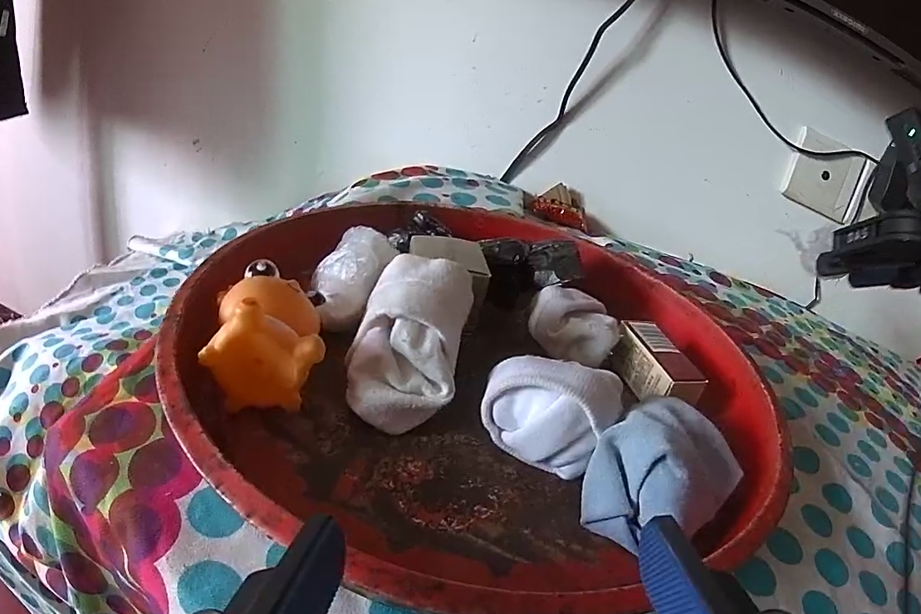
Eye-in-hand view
Input: Does the white towel seen at (404, 349) measure less than 9 cm in width? (yes/no)
Output: Yes
Input: Against the round red tray seen at (459, 532), is the orange frog toy positioned right or left in this shot?
Output: Left
Input: What camera-frame translation would place the white towel seen at (404, 349) exactly where the tan box seen at (654, 367) is (left/right, up/down, forward/back)?
Output: Right by 12.8 cm, down by 0.6 cm and forward by 6.1 cm
Input: If the round red tray seen at (459, 532) is your reference, is the white towel seen at (404, 349) up or down in this image?
Output: Up
